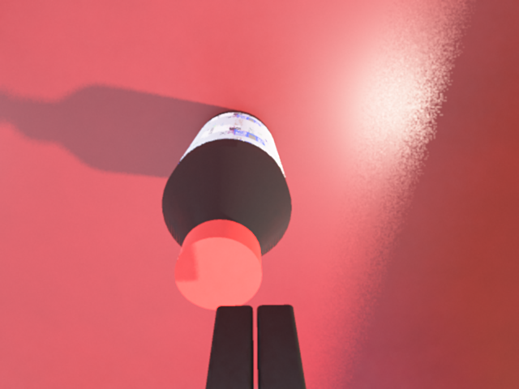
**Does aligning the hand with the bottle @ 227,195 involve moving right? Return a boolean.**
false

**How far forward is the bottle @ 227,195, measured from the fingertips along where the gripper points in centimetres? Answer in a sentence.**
The bottle @ 227,195 is 5.8cm ahead.

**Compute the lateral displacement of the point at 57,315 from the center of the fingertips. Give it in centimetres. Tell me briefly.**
Looks like 20.2cm left.

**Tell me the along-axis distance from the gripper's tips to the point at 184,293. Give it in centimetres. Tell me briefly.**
2.9cm in the pointing direction.

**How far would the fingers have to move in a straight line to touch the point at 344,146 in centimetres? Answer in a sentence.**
I'd put it at 22.2cm.

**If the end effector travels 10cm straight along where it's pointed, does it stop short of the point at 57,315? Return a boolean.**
true

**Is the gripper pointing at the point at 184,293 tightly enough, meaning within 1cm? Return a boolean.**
false

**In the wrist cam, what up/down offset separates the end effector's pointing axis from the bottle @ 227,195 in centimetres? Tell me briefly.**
About 1.3cm up.

